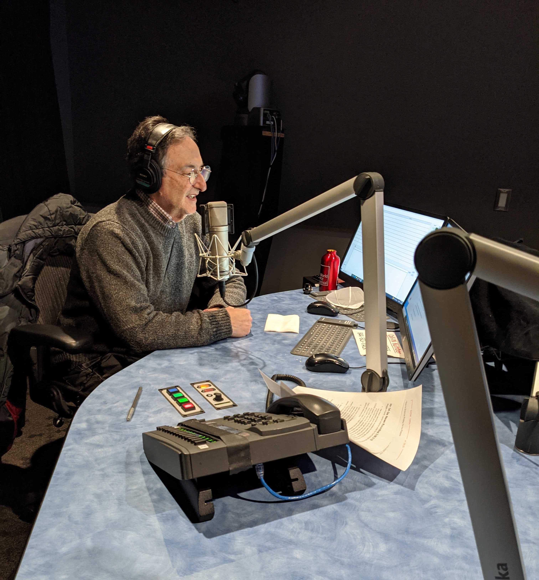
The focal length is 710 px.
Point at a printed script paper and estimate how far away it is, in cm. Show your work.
Pixel: (380, 421)
Endpoints: (295, 387), (418, 441)
Size in pixels = √((418 − 295)² + (441 − 387)²) = 134 px
True size ≈ 23.5 cm
Depth = focal length × true size ÷ size in pixels = 710 × 23.5 ÷ 134 = 124.5 cm
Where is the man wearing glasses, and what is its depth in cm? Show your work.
Pixel: (146, 267)
Endpoints: (86, 395), (183, 126)
Size in pixels = √((183 − 86)² + (395 − 126)²) = 286 px
True size ≈ 71.3 cm
Depth = focal length × true size ÷ size in pixels = 710 × 71.3 ÷ 286 = 177.0 cm
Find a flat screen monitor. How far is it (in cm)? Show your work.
Pixel: (394, 250)
Endpoints: (361, 286), (423, 211)
Size in pixels = √((423 − 361)² + (286 − 211)²) = 97 px
True size ≈ 25.4 cm
Depth = focal length × true size ÷ size in pixels = 710 × 25.4 ÷ 97 = 185.9 cm
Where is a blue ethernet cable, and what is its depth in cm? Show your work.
Pixel: (310, 493)
Endpoints: (265, 486), (346, 475)
Size in pixels = √((346 − 265)² + (486 − 475)²) = 82 px
True size ≈ 13.0 cm
Depth = focal length × true size ÷ size in pixels = 710 × 13.0 ÷ 82 = 112.6 cm
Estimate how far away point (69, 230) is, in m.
1.794
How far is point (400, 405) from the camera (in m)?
1.282
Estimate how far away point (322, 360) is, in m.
1.516
